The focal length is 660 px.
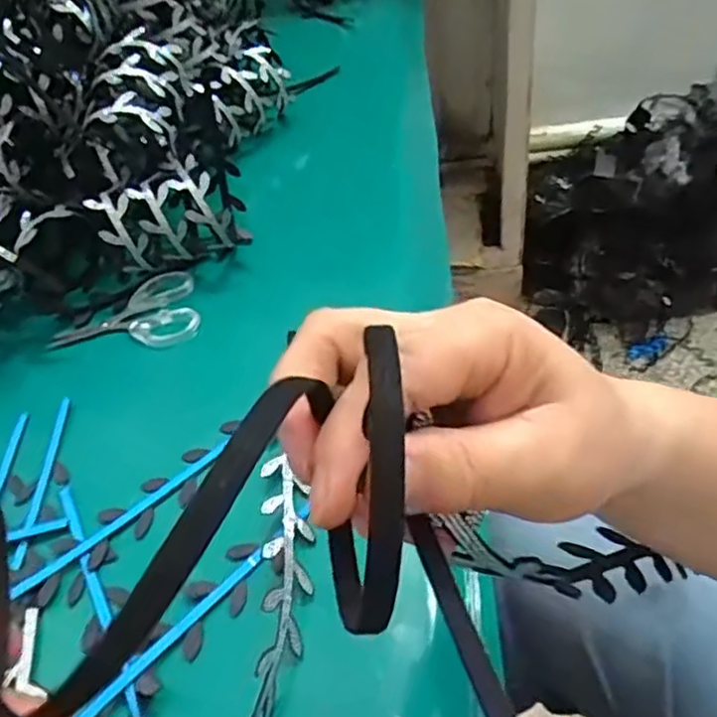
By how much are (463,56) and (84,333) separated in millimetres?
1142

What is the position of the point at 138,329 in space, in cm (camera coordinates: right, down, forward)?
(-16.8, -2.2, 50.3)

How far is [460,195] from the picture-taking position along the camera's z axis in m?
1.441

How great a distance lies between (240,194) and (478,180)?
3.039ft

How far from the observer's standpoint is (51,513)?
16.00 inches

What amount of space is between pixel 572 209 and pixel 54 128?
1.097 m

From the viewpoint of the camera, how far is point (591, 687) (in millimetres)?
447

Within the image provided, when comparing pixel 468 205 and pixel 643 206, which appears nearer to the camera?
pixel 643 206

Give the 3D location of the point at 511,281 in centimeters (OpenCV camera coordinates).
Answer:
(32.6, -16.4, 140.2)

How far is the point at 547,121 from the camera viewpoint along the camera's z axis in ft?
5.017

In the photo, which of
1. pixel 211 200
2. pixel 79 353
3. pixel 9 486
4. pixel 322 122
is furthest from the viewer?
pixel 322 122

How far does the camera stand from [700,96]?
4.385 feet

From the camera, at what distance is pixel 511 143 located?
1.219 meters

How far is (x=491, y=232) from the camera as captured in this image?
1412 mm

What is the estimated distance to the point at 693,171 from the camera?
1.282 metres

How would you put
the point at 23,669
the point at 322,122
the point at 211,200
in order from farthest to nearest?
the point at 322,122, the point at 211,200, the point at 23,669

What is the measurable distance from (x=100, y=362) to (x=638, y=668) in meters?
0.424

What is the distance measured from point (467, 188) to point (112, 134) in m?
1.020

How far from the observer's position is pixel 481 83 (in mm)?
1426

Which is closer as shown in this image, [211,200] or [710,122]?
[211,200]

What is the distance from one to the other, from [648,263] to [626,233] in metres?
0.086

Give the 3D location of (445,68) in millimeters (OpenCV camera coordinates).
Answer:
(184, -617, 1400)

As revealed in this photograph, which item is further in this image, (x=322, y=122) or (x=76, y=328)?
(x=322, y=122)
